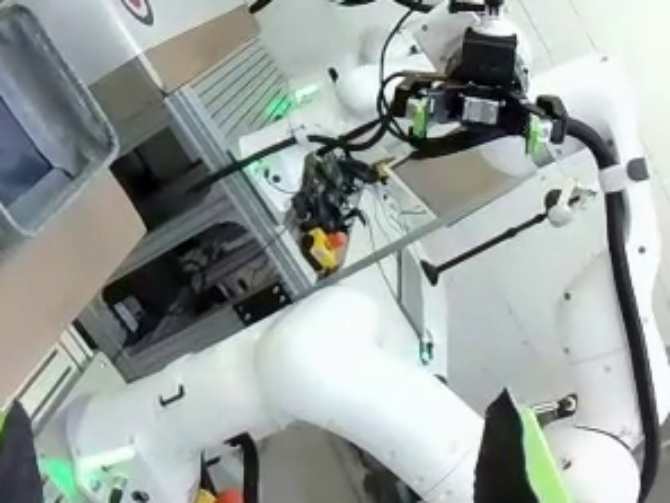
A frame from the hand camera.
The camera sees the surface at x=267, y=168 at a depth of 2.02 metres.
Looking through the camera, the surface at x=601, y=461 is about 0.78 metres away.
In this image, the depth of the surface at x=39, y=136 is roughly 0.93 metres.
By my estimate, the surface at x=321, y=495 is 3.24 metres from the camera.
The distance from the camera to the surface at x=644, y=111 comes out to 3.46 metres.
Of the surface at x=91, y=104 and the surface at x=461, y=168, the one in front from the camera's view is the surface at x=91, y=104.
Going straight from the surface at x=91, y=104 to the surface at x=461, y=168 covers 2.08 metres.
